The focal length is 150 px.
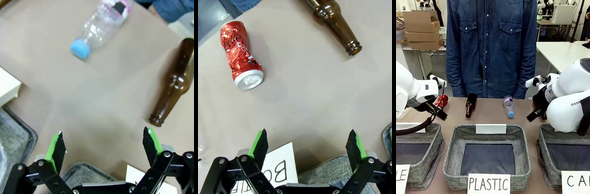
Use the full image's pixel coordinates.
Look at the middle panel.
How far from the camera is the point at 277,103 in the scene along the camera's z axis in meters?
0.244

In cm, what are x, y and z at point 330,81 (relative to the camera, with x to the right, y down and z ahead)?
(5.8, -2.5, 23.2)

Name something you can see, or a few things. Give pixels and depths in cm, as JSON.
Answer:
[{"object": "pale brown counter", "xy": [308, 89], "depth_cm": 23.6}, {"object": "red can", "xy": [241, 54], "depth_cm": 22.7}]

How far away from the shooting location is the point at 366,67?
0.739ft

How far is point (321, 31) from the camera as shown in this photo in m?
0.246

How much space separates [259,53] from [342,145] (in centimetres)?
22.1

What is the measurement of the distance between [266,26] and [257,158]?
247 millimetres

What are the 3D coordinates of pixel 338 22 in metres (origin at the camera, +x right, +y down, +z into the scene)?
(0.073, -0.127, 0.217)

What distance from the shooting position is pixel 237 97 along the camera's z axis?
0.260 meters

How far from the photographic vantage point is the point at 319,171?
0.208 metres

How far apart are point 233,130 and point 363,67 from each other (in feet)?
0.850

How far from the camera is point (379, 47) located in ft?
0.740

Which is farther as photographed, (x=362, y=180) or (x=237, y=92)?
(x=237, y=92)

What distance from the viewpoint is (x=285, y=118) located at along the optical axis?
0.239 m

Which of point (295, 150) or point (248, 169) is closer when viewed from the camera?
point (248, 169)

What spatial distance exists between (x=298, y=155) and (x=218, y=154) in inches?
6.50

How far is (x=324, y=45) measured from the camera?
240mm
